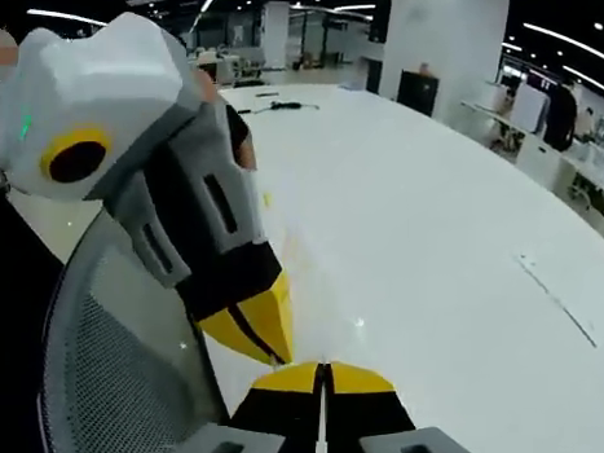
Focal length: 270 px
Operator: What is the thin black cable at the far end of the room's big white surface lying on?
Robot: On the white table.
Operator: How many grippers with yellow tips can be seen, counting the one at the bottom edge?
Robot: There are two grippers with yellow tips.
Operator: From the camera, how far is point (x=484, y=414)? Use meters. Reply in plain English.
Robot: The estimated depth of point (x=484, y=414) from the camera is 0.221 metres.
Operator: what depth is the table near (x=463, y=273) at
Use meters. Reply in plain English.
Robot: The table near (x=463, y=273) is at a depth of 0.411 metres.
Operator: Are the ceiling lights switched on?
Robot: Yes, they're lit.
